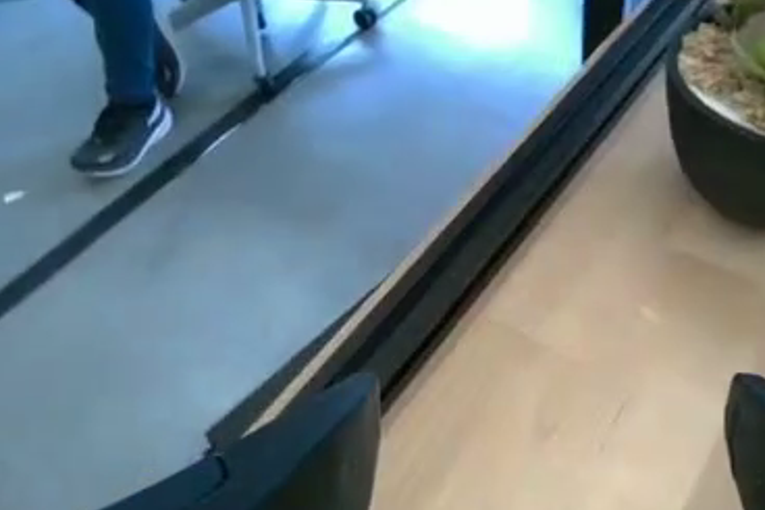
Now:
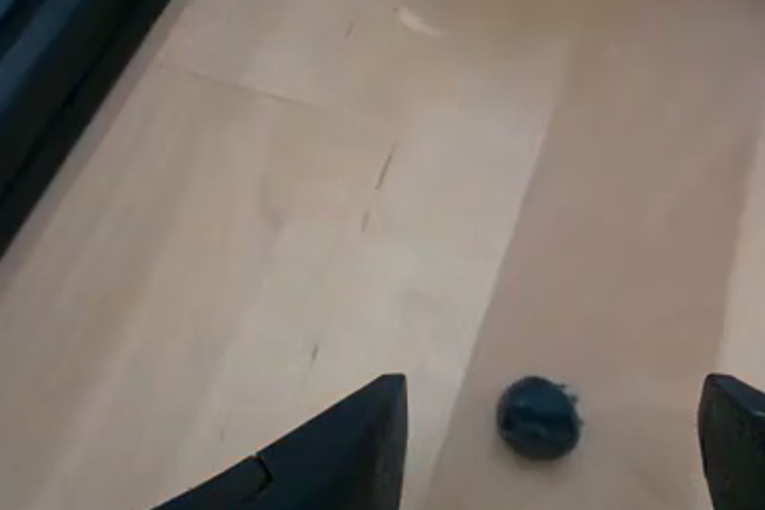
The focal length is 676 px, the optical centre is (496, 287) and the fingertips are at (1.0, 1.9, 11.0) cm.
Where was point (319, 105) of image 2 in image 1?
[581, 359]
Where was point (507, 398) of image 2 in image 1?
out of view
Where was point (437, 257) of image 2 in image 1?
[646, 481]
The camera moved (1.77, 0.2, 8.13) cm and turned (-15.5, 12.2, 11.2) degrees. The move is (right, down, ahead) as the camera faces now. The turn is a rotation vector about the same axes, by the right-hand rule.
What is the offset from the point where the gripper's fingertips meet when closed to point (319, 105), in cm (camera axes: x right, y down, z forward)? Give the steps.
In image 1: (581, 359)
Lens distortion: small
Corrected for the turn = (581, 359) rotated by (15.5, -12.2, -11.2) degrees = (431, 172)
Parallax in x = 431 - 319 = 112 px
Pixels from centre = 431 - 496 = -65 px
Depth = (focal length * move right - pixels from centre * move ahead) / parallax = (676 * 1.77 - (-65) * 8.13) / 112 = (1196.52 - (-528.45)) / 112 = 1724.97 / 112 = 15.4 cm
Right of the camera = (x - centre x) * depth / focal length = (319 - 496) * 15.4 / 676 = -4.0 cm
Down from the camera = (y - centre y) * depth / focal length = (105 - 287) * 15.4 / 676 = -4.1 cm
Offset = (right, down, depth) - fingertips = (-4.0, -4.1, 15.4) - (1.0, 1.9, 11.0) = (-5.0, -6.0, 4.4) cm
Would the fingertips close on that exact spot? no
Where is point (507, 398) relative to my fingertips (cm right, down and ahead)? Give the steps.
In image 1: out of view, so can't triangulate
Depth ~ 12.3 cm
Right of the camera = (x - centre x) * depth / focal length = (507 - 496) * 12.3 / 676 = 0.2 cm
Down from the camera = (y - centre y) * depth / focal length = (398 - 287) * 12.3 / 676 = 2.0 cm
Offset = (right, down, depth) - fingertips = (0.2, 2.0, 12.3) - (1.0, 1.9, 11.0) = (-0.8, 0.1, 1.3) cm
Would the fingertips close on that exact spot? maybe
